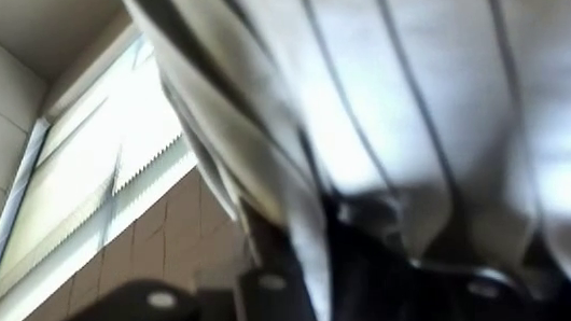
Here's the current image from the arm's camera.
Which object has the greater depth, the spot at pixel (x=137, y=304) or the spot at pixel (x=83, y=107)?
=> The spot at pixel (x=83, y=107).
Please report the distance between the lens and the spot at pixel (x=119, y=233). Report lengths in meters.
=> 2.27 m.
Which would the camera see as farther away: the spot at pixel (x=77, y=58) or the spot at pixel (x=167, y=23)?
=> The spot at pixel (x=77, y=58).
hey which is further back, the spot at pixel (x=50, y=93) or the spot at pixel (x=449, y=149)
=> The spot at pixel (x=50, y=93).
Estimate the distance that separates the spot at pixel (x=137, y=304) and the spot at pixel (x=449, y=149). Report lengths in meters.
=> 0.05 m.
